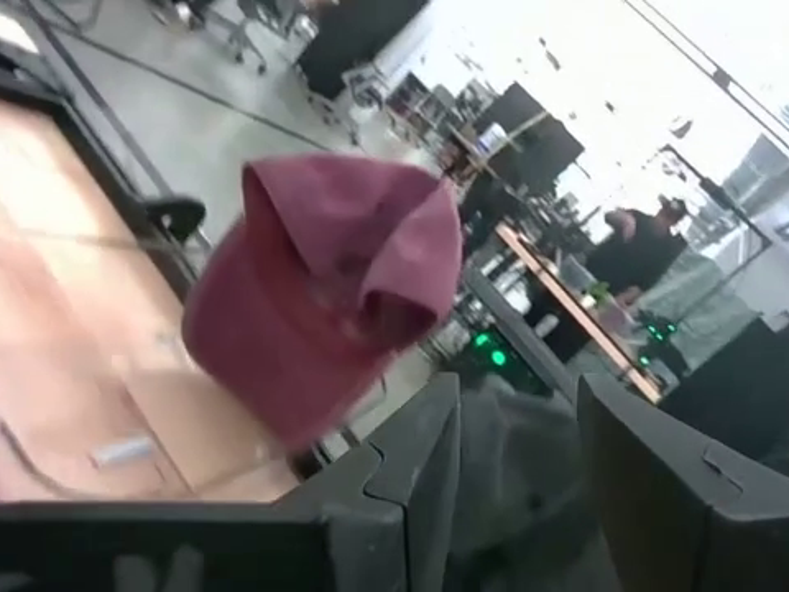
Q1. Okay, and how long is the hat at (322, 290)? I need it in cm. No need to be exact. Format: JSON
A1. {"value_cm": 23}

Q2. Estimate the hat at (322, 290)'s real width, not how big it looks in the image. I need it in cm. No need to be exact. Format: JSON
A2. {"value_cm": 16}

